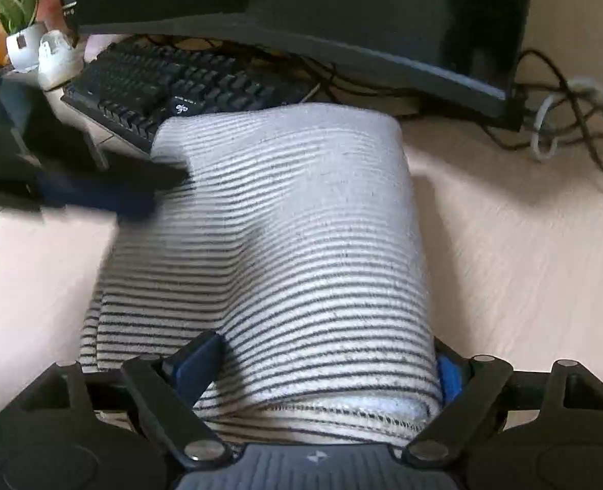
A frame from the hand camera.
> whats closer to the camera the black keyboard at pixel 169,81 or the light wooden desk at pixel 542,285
The light wooden desk.
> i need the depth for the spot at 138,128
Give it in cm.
34.0cm.
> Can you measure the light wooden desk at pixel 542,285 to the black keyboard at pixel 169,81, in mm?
388mm.
